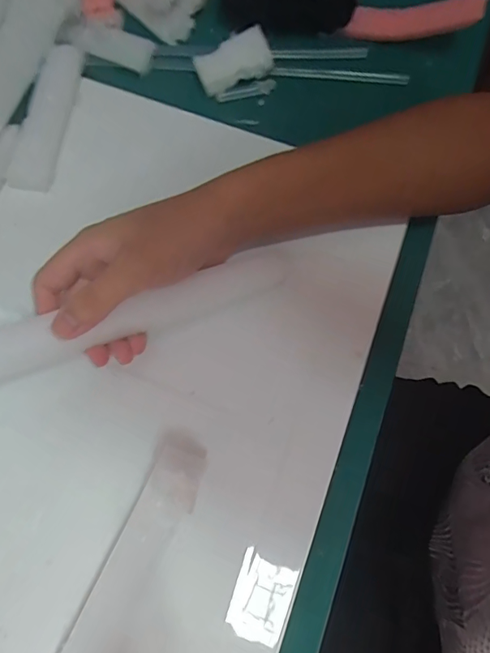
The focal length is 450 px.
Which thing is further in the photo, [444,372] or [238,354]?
[444,372]

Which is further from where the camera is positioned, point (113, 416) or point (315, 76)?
point (315, 76)

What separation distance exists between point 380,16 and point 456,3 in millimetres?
57

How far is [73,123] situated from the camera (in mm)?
356

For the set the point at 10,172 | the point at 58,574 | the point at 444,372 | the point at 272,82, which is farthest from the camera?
the point at 444,372

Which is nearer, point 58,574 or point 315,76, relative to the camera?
point 58,574

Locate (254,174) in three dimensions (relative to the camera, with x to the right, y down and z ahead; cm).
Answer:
(0.6, -9.5, 28.2)

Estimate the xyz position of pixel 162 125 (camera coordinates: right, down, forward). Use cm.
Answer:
(-6.5, -16.0, 35.7)

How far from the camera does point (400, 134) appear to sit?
0.962 feet

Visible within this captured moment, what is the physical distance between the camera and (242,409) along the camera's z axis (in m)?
0.309

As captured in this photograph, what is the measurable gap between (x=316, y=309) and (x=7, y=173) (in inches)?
9.79

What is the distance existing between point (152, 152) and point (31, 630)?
33.5 cm

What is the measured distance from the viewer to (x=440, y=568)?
1.158ft

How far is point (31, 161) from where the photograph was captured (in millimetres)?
339

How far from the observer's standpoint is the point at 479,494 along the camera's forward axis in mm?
332

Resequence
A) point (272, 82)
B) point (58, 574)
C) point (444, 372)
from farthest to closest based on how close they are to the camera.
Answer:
point (444, 372), point (272, 82), point (58, 574)

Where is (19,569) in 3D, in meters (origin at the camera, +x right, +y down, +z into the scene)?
(-0.141, 0.152, 0.281)

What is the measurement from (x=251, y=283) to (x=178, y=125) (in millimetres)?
148

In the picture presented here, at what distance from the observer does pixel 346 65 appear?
15.00 inches

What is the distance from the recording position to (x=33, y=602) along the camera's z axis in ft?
0.910

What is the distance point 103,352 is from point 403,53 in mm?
360

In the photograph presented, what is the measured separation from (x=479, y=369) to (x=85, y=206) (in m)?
1.022

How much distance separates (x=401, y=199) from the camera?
319mm
